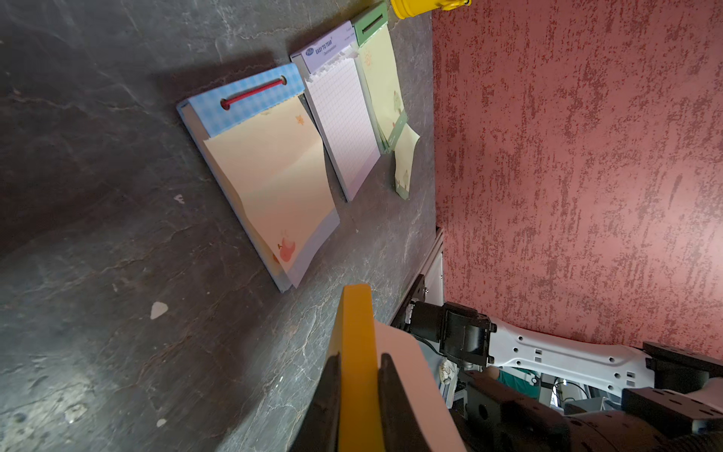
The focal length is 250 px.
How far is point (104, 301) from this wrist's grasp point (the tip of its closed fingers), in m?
0.127

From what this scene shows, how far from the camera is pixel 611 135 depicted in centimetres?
50.4

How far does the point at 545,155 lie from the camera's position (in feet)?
1.859

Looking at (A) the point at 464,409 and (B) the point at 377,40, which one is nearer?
(A) the point at 464,409

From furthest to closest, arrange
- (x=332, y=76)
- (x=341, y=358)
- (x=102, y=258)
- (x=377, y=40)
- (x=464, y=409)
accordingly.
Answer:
(x=377, y=40) → (x=332, y=76) → (x=464, y=409) → (x=102, y=258) → (x=341, y=358)

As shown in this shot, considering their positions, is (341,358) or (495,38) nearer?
(341,358)

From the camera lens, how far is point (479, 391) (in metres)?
0.155

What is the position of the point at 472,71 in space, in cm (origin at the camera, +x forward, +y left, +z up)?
(57.7, -25.9, 32.5)

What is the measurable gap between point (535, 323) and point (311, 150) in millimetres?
800

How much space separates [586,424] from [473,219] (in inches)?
22.62

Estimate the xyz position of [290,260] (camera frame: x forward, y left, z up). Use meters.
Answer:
(0.207, 0.056, -0.028)

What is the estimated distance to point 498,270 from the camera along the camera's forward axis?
2.333 ft

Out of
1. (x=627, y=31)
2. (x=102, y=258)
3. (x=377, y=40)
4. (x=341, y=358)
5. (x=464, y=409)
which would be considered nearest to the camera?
(x=341, y=358)

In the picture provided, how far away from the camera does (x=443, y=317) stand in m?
0.449

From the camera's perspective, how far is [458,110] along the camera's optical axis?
618 millimetres

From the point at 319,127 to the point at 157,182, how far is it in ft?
0.472

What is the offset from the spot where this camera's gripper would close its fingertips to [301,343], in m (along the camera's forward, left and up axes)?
(0.155, 0.056, -0.059)

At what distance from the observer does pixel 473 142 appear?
0.627 meters

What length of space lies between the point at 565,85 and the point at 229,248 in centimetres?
66.6

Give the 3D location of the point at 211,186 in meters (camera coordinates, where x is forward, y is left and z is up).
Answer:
(0.163, 0.095, 0.023)

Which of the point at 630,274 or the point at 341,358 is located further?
the point at 630,274

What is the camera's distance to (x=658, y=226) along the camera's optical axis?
1.705 ft

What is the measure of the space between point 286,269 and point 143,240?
0.302ft

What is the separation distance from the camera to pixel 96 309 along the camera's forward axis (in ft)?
0.396

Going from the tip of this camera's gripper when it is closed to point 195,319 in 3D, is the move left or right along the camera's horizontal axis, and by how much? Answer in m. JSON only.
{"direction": "left", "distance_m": 0.103}

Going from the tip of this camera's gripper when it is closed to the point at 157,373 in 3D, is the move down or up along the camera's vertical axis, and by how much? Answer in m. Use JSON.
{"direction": "down", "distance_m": 0.029}

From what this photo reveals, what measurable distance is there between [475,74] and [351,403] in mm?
679
